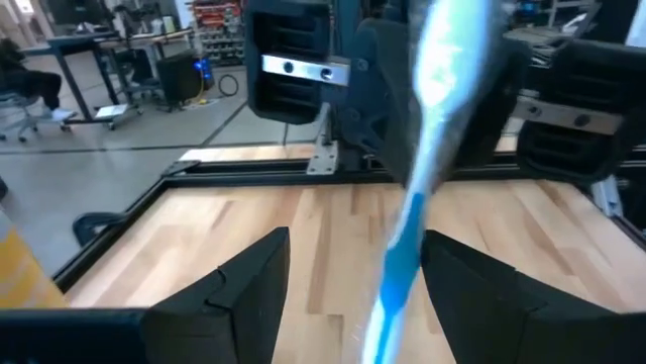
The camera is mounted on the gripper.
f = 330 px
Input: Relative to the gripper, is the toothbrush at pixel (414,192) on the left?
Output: No.
